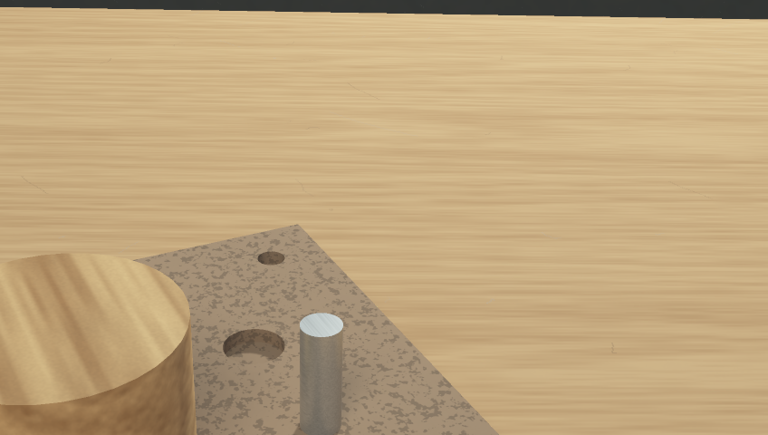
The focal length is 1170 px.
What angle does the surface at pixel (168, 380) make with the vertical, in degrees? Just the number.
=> 0
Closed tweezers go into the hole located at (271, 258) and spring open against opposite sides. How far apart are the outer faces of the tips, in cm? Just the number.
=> 0.8
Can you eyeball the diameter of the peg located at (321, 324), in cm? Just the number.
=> 1.0
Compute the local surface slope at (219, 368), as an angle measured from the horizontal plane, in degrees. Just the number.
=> 0
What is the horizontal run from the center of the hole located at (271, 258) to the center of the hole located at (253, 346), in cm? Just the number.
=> 4.5
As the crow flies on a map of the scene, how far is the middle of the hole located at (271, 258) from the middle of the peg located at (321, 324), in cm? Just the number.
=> 7.8
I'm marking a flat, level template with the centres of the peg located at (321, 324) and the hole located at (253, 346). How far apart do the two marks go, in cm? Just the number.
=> 3.6
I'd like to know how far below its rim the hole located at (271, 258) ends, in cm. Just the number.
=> 0.4
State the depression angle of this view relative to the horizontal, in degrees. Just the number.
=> 28
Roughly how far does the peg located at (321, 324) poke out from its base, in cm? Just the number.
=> 2.8
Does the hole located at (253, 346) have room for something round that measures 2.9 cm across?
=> nope
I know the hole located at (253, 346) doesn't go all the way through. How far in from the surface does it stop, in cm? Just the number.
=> 0.4
